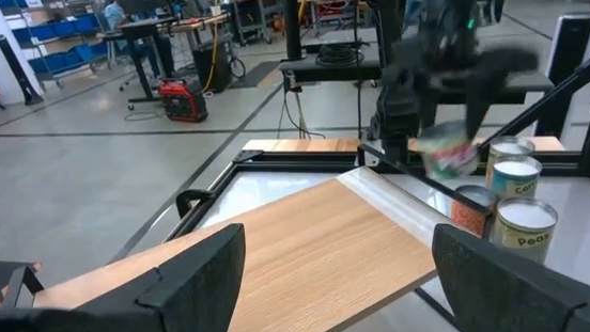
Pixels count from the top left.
Q: please estimate depth for the point at (22, 199)
Report lengths in meters. No need to be exact.
A: 2.7 m.
Q: I want to know how far the point at (152, 58) is from the camera. Report lengths in meters. No need to be exact.
A: 4.3 m.
Q: Find the depth of the point at (168, 205). Report lengths in meters. No need to be exact.
A: 2.4 m.
Q: distance the point at (152, 58) and the point at (168, 205)
Report lengths in meters. No need to be exact.
A: 2.7 m.
